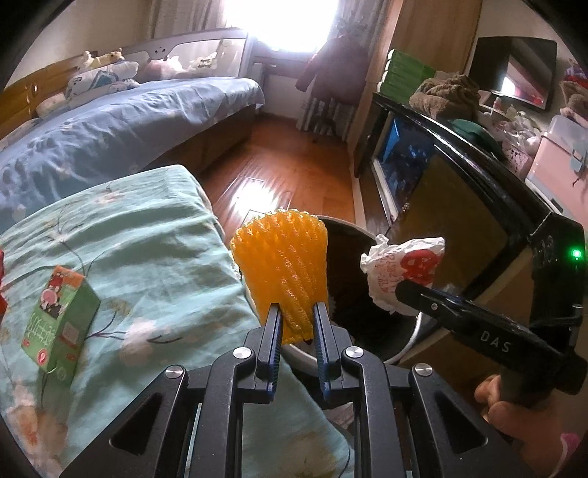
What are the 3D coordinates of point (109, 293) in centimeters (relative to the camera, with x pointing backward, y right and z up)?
(-14.5, -16.1, -3.4)

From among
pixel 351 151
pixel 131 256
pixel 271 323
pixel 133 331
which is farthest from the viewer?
pixel 351 151

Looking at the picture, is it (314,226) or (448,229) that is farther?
(448,229)

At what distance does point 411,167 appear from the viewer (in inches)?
25.18

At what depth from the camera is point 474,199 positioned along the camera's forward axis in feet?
0.99

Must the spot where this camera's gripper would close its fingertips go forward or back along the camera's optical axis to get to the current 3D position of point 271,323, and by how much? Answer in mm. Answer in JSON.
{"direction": "back", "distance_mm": 32}

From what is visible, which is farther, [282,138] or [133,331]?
[282,138]

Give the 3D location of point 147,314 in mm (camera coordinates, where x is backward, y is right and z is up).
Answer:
(-146, -116, -47)

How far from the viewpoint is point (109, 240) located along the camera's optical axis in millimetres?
179

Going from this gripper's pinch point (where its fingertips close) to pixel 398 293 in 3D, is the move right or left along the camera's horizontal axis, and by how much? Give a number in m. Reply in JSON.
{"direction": "right", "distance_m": 0.082}

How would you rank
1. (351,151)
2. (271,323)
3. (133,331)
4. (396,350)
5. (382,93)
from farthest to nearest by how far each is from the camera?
(351,151) → (382,93) → (396,350) → (133,331) → (271,323)

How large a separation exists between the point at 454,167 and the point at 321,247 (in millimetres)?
423

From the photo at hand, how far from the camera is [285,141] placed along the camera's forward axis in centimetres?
179.1

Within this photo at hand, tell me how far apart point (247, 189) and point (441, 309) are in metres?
1.17

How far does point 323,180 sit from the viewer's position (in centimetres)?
141.8

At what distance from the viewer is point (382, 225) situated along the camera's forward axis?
0.74 m

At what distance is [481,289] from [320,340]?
34.3cm

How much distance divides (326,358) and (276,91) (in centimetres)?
264.3

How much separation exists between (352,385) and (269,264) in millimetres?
74

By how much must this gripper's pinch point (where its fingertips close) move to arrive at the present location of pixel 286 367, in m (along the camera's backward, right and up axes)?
(-0.017, -0.008, -0.046)

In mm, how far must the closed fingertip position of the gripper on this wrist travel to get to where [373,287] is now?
89

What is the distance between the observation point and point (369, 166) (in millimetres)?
1056

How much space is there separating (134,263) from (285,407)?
0.17m

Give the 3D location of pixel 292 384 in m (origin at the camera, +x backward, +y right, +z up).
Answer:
(-0.139, -0.003, -0.090)

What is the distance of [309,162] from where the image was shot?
5.159 ft

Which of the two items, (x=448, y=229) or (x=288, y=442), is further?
(x=448, y=229)

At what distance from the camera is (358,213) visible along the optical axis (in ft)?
3.69
